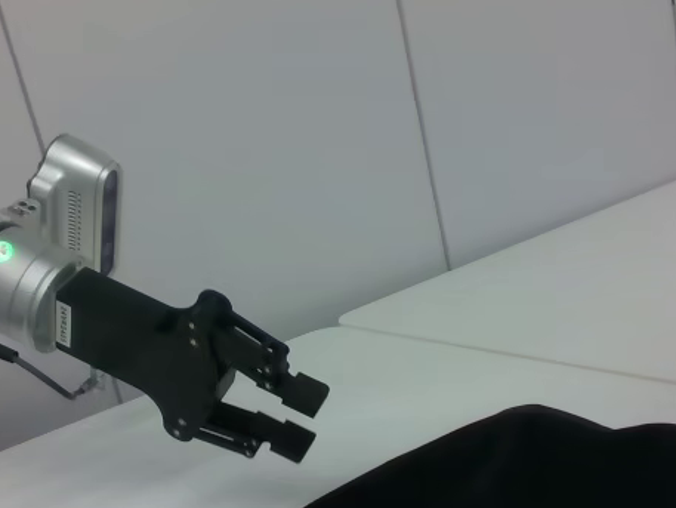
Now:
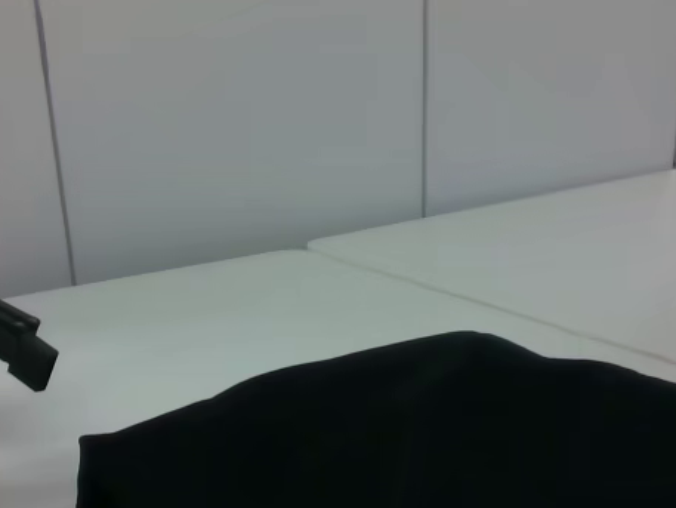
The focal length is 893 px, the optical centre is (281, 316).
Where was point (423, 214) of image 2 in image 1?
[448, 266]
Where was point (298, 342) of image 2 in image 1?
[343, 430]
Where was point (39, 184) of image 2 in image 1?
hidden
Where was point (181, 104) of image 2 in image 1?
[193, 210]
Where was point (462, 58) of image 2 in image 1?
[457, 111]
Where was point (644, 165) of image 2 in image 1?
[662, 175]
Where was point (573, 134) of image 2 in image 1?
[583, 159]
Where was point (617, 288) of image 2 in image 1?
[654, 315]
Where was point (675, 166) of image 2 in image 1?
out of view
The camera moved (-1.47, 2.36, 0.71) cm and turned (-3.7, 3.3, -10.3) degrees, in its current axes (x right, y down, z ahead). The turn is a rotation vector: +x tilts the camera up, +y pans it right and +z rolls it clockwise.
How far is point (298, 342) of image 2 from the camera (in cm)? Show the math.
In image 1: (343, 430)
Lens distortion: small
Corrected for the turn = (343, 430) rotated by (3.7, -3.3, 10.3) degrees = (275, 376)
Parallax in y = 376 − 342 = 34 px
Pixels from centre = 376 − 316 = 60 px
Depth = (focal length × move down − pixels from centre × move ahead) ÷ parallax = (893 × 2.36 − 60 × 0.71) ÷ 34 = (2107.48 − 42.6) ÷ 34 = 2064.88 ÷ 34 = 60.7 cm
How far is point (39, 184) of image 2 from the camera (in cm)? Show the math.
In image 1: hidden, so can't triangulate
Depth by eye ≈ 79.9 cm
